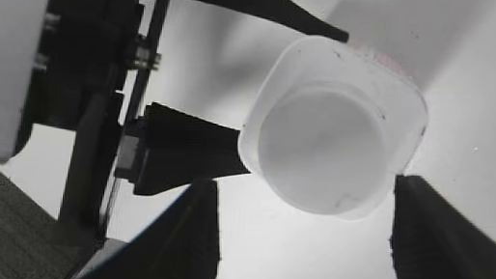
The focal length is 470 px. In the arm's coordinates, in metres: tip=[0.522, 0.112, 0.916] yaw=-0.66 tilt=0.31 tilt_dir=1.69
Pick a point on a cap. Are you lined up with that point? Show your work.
Cap: pixel (323, 145)
Where the gripper would land: (319, 186)
Offset right in the image ≈ 0.001 m
Offset up in the image ≈ 0.012 m
Image right, in the arm's axes = (cos(yaw), sin(yaw)) = (cos(-0.66), sin(-0.66)) = (0.790, -0.613)
Image up, in the arm's axes = (-sin(yaw), cos(yaw)) = (0.613, 0.790)
Move = offset right × image right + offset up × image up = 0.001 × (0.790, -0.613) + 0.012 × (0.613, 0.790) = (0.008, 0.009) m
Target = tip + move = (0.522, 0.112) + (0.008, 0.009) = (0.530, 0.121) m
Length of the move = √(0.008² + 0.009²) = 0.012 m
Lined up (within 0.02 m)? 0.012 < 0.02, so yes
